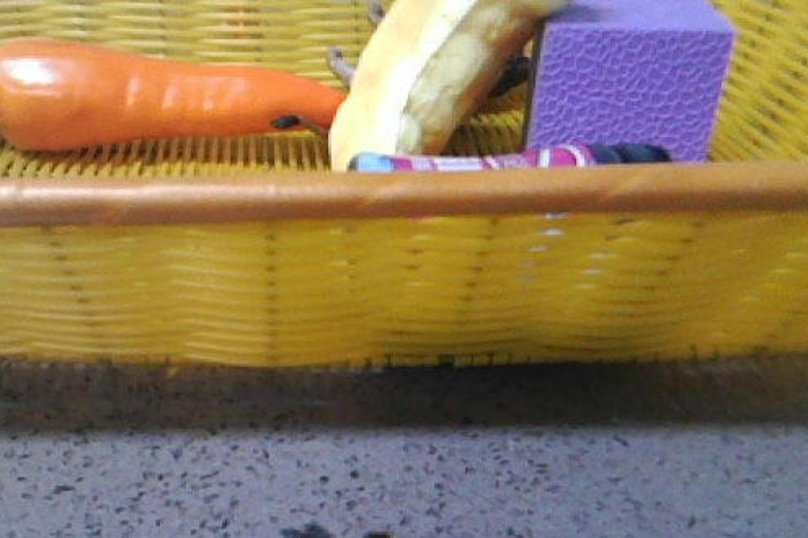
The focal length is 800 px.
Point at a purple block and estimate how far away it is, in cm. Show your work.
Position in the image: (627, 74)
Edges: (533, 67), (722, 83)
Size in the image = √((722 - 533)² + (83 - 67)²) = 190 px
Physical size ≈ 6.2 cm
Distance from the camera = focal length × physical size / size in the image = 800 × 6.2 / 190 = 26.1 cm
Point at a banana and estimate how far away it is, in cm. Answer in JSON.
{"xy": [439, 67], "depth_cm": 28.1}
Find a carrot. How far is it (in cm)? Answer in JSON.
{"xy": [155, 92], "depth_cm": 30.3}
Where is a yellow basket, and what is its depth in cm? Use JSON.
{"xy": [333, 269], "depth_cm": 17.5}
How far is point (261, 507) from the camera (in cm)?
18.4
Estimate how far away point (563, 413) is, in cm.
21.6
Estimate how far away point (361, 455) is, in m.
0.20
